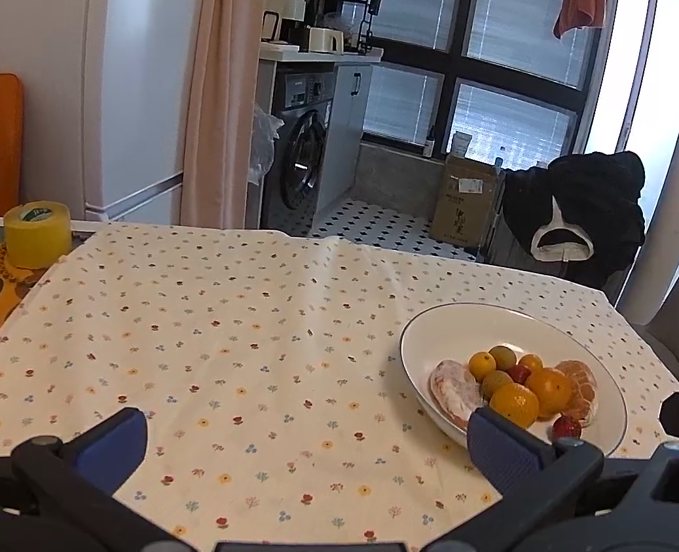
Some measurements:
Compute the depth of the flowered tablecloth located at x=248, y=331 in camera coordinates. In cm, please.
approximately 43.0 cm
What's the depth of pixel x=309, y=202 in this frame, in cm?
approximately 227.9 cm
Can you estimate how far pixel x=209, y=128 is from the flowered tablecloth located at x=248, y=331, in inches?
approximately 37.7 in
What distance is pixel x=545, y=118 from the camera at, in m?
approximately 2.612 m
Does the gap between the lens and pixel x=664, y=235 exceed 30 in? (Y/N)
Y
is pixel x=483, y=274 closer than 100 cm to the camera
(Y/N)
Y
